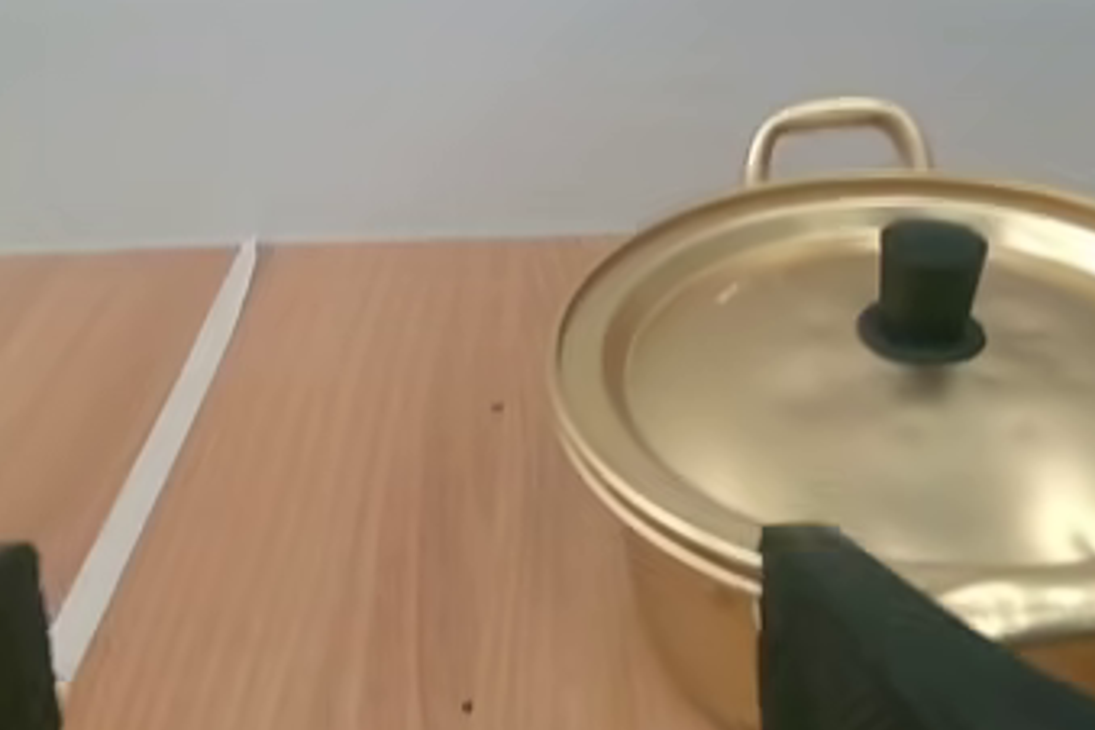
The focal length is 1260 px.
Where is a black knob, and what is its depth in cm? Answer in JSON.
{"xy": [922, 321], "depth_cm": 27.8}
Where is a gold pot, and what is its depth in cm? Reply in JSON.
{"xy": [1070, 418], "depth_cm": 26.2}
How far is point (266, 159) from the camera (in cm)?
49.5
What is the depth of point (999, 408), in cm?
26.3
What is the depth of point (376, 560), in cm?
34.7
